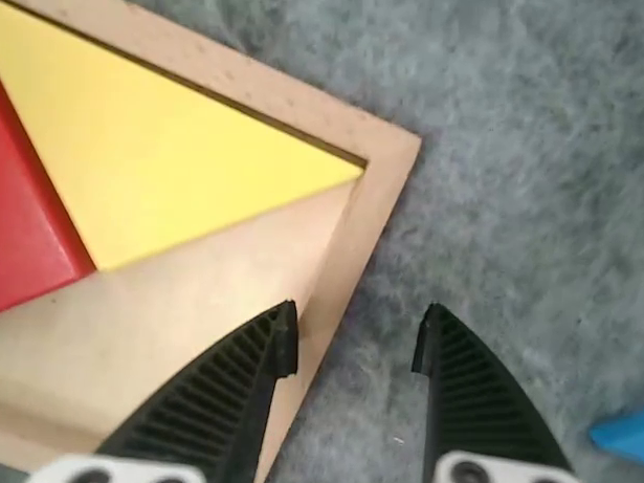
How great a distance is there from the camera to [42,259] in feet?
0.38

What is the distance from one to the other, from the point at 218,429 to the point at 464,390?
4.8cm

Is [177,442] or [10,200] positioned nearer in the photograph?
[177,442]

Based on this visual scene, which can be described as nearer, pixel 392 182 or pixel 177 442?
pixel 177 442

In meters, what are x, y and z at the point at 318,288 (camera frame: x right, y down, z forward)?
(-0.001, 0.013, 0.125)

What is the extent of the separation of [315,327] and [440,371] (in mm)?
40

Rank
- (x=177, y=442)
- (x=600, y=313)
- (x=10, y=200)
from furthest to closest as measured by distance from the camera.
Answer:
(x=600, y=313)
(x=10, y=200)
(x=177, y=442)

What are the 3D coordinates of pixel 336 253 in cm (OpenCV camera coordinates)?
(0.4, 0.3, 12.3)

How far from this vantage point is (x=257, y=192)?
0.388 ft

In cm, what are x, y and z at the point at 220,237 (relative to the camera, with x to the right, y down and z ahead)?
(-2.7, -0.1, 12.6)

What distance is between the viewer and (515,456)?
8.0cm

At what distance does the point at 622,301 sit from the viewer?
5.21 inches

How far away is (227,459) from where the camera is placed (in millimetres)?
79

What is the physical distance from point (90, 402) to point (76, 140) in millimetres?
74

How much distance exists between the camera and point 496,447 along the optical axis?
0.08 metres

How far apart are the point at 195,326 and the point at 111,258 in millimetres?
29

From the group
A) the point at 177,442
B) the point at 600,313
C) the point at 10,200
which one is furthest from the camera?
the point at 600,313

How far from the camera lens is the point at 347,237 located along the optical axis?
0.12 meters

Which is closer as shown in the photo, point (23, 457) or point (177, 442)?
point (177, 442)

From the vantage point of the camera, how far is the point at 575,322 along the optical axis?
0.438 feet

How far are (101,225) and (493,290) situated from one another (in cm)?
10.5

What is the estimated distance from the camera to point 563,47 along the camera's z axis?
117 millimetres

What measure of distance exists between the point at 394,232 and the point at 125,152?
70 millimetres
